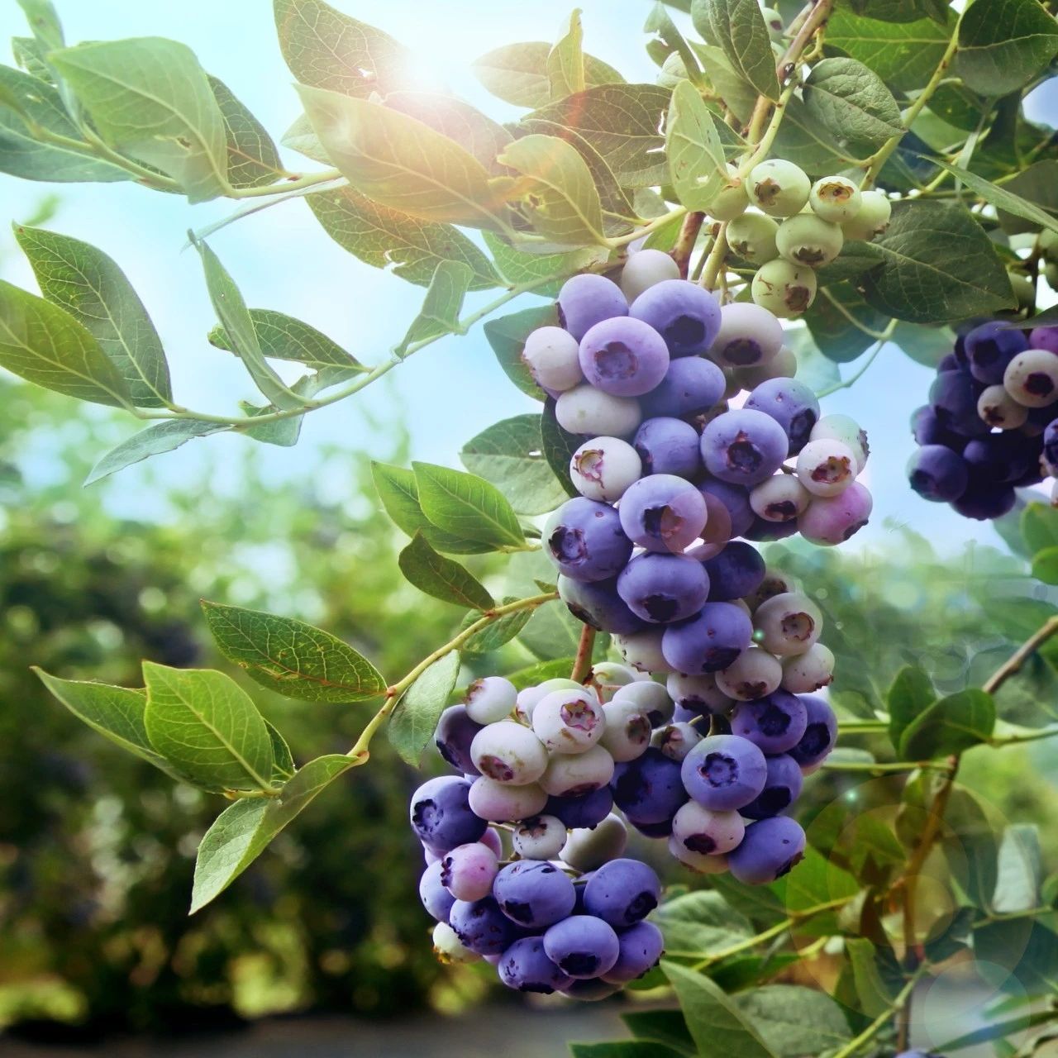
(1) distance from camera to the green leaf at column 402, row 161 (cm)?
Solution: Its depth is about 28.6 cm.
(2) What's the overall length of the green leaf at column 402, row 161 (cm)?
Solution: Best guess, 4.3 cm.
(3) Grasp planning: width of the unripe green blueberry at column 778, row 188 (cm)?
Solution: About 1.1 cm, judging by the image.
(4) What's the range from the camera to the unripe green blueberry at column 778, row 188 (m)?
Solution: Its depth is about 0.309 m.
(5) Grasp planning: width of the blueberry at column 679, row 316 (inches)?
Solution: About 0.6 in, judging by the image.
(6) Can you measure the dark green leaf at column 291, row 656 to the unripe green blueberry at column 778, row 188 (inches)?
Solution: Estimated: 5.1 in.
